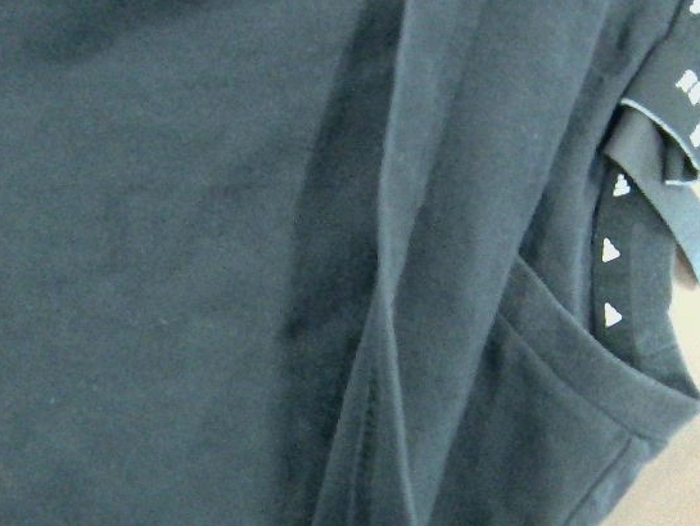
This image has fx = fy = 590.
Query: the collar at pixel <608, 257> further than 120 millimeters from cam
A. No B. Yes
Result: B
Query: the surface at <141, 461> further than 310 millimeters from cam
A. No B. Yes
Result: A
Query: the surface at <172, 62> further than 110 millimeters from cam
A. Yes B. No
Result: A
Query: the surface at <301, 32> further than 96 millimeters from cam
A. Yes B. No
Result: A
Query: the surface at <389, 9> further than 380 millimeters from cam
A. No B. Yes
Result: A
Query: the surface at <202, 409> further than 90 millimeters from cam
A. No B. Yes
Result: B
